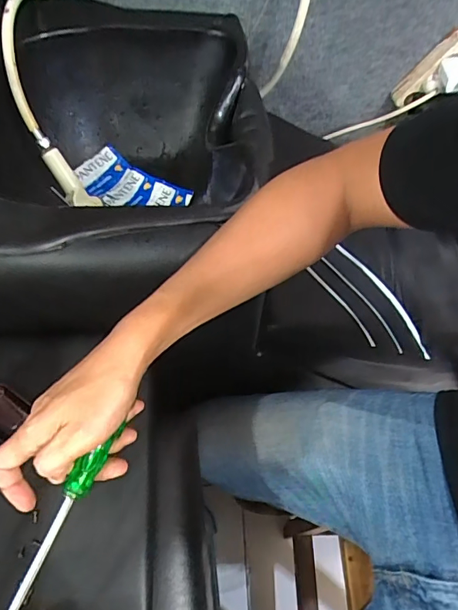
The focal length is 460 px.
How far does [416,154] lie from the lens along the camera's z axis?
36.6 centimetres

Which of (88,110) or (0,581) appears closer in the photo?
(0,581)

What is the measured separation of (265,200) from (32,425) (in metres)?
0.266

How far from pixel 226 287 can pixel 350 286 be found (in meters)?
0.339

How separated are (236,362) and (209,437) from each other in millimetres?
116

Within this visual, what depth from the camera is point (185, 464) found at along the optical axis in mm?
499

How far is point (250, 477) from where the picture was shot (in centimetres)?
61.8

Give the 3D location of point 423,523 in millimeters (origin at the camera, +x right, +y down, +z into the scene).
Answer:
(200, 226, 469)

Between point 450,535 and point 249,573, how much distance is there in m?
0.660

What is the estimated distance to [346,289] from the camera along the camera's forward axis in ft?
2.227

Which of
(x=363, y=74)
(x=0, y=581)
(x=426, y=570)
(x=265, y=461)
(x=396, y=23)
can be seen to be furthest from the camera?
(x=363, y=74)

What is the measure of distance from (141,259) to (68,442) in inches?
7.78

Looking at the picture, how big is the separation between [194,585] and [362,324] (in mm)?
403

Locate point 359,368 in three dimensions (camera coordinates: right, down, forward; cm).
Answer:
(19.9, 9.7, 70.0)

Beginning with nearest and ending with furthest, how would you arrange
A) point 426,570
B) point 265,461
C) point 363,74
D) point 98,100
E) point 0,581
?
point 0,581 → point 426,570 → point 265,461 → point 98,100 → point 363,74

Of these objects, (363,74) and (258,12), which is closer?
(258,12)

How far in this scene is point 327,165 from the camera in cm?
44.5

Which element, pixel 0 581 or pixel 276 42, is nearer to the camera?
pixel 0 581

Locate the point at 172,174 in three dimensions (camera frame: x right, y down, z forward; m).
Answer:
(-0.096, -0.225, 0.798)

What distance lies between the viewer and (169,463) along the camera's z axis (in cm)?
48.5

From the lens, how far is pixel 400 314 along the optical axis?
0.707m

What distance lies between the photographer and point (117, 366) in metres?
0.356

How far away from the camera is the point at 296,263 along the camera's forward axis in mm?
429
